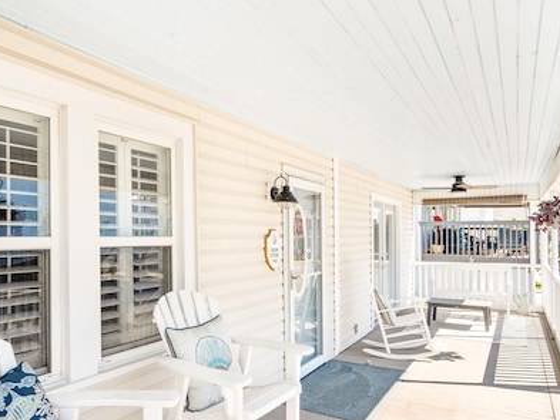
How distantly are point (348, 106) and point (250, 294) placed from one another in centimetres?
167

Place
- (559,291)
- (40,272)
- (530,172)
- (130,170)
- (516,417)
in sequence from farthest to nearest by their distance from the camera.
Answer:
(530,172) → (559,291) → (516,417) → (130,170) → (40,272)

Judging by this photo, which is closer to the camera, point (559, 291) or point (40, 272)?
point (40, 272)

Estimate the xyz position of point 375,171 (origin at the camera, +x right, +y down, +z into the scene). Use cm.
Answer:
(139, -56, 663)

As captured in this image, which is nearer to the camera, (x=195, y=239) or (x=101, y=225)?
(x=101, y=225)

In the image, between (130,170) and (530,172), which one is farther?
(530,172)

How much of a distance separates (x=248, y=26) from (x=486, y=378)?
4.14m

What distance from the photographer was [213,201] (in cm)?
324

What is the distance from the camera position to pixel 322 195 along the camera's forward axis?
5032 millimetres

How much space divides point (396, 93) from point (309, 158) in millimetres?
1841

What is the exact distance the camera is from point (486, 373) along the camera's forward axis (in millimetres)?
4571

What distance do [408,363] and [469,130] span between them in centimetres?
261

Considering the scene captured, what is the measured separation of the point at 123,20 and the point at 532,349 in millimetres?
5818

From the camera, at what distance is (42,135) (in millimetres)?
2113

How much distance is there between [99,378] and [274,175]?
93.6 inches

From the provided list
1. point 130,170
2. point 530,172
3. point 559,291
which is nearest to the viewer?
point 130,170

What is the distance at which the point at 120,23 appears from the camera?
194cm

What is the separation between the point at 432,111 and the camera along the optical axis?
3.38 meters

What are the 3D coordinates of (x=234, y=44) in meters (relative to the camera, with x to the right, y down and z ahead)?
(-0.23, -0.79, 2.15)

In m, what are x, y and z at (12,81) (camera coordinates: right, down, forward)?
(-1.19, -0.57, 1.91)

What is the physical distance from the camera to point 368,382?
14.1ft

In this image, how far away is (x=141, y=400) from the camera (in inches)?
65.8

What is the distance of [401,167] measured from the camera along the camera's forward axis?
619cm
